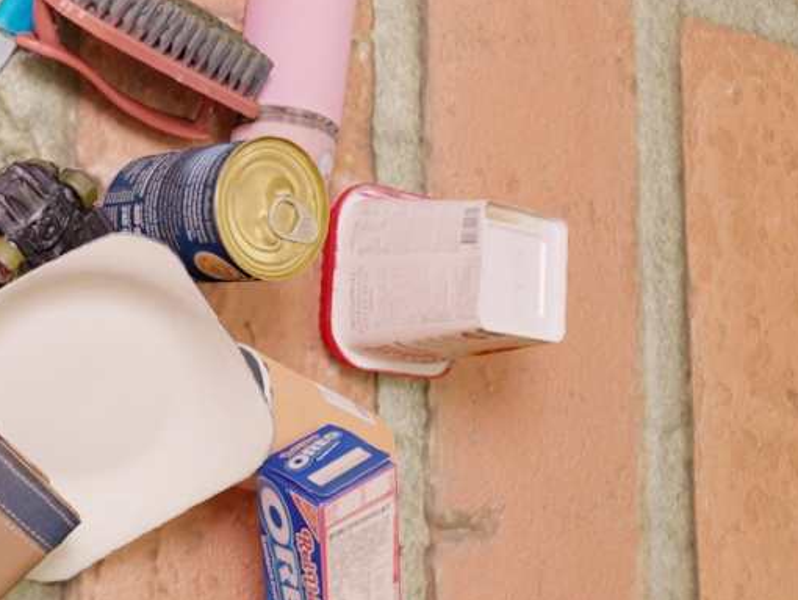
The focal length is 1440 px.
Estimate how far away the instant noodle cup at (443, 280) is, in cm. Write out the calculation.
Opposite edges: (322, 280), (567, 280)
True span: about 14.9 cm
Apparent span = 567 - 322 = 245 px
Distance = focal length * true span / apparent span = 1440 * 14.9 / 245 = 87.6 cm
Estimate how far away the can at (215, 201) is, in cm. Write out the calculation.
Opposite edges: (112, 229), (328, 196)
True span: about 11.8 cm
Apparent span = sqrt((328 - 112)^2 + (229 - 196)^2) = 219 px
Distance = focal length * true span / apparent span = 1440 * 11.8 / 219 = 77.6 cm
